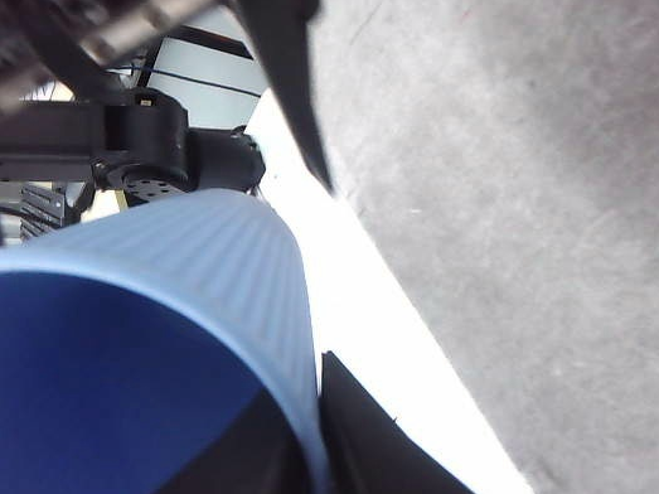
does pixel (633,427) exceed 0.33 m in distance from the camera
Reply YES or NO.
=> NO
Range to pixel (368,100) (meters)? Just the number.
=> 0.399
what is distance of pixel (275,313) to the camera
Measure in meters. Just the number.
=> 0.097
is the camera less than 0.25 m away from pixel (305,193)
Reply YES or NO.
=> NO
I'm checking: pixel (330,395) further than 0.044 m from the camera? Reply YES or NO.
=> YES
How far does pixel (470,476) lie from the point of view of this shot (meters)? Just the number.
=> 0.319
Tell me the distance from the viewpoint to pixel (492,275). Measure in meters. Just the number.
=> 0.313
